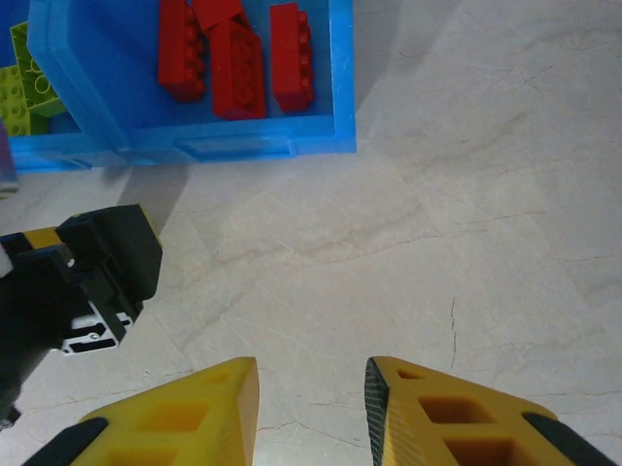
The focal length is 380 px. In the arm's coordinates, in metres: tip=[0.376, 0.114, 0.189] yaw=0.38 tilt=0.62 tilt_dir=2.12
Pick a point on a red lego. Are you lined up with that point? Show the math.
Red lego: at (293, 73)
Where the gripper would land if lowered vertically: (340, 322)
Gap right in the picture ≈ -0.026 m
Gap up in the picture ≈ 0.166 m
Picture right, in the arm's axes = (cos(yaw), sin(yaw)) = (cos(0.38), sin(0.38)) = (0.929, 0.371)
Picture up, in the arm's axes = (-sin(yaw), cos(yaw)) = (-0.371, 0.929)
Move = gap right × picture right + gap up × picture up = -0.026 × (0.929, 0.371) + 0.166 × (-0.371, 0.929) = (-0.086, 0.145) m
Goal = tip + move = (0.376, 0.114) + (-0.086, 0.145) = (0.290, 0.259) m
Distance to move = √((-0.086)² + 0.145²) = 0.169 m
Lined up (within 0.02 m)? 0.169 ≥ 0.02, so no
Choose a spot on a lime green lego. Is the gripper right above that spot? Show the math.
Lime green lego: at (44, 102)
Where the gripper would land if lowered vertically: (340, 322)
Gap right in the picture ≈ -0.210 m
Gap up in the picture ≈ 0.159 m
Picture right, in the arm's axes = (cos(yaw), sin(yaw)) = (cos(0.38), sin(0.38)) = (0.929, 0.371)
Picture up, in the arm's axes = (-sin(yaw), cos(yaw)) = (-0.371, 0.929)
Move = gap right × picture right + gap up × picture up = -0.210 × (0.929, 0.371) + 0.159 × (-0.371, 0.929) = (-0.254, 0.070) m
Goal = tip + move = (0.376, 0.114) + (-0.254, 0.070) = (0.122, 0.184) m
Distance to move = √((-0.254)² + 0.070²) = 0.263 m
Lined up (within 0.02 m)? 0.263 ≥ 0.02, so no
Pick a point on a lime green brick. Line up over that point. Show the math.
Lime green brick: at (20, 121)
Where the gripper would land if lowered vertically: (340, 322)
Gap right in the picture ≈ -0.242 m
Gap up in the picture ≈ 0.153 m
Picture right, in the arm's axes = (cos(yaw), sin(yaw)) = (cos(0.38), sin(0.38)) = (0.929, 0.371)
Picture up, in the arm's axes = (-sin(yaw), cos(yaw)) = (-0.371, 0.929)
Move = gap right × picture right + gap up × picture up = -0.242 × (0.929, 0.371) + 0.153 × (-0.371, 0.929) = (-0.282, 0.052) m
Goal = tip + move = (0.376, 0.114) + (-0.282, 0.052) = (0.094, 0.166) m
Distance to move = √((-0.282)² + 0.052²) = 0.287 m
Lined up before the move (within 0.02 m)? 0.287 ≥ 0.02, so no
